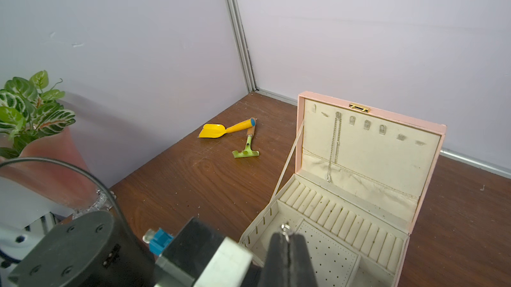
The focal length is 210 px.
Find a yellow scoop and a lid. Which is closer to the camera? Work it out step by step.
Yellow scoop: at (212, 130), depth ~ 75.4 cm
Lid: at (367, 151), depth ~ 36.6 cm
Compare the depths: 36.6 < 75.4
Closer to the camera: lid
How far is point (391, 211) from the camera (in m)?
0.371
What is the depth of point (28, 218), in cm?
53.3
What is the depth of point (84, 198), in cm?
52.2
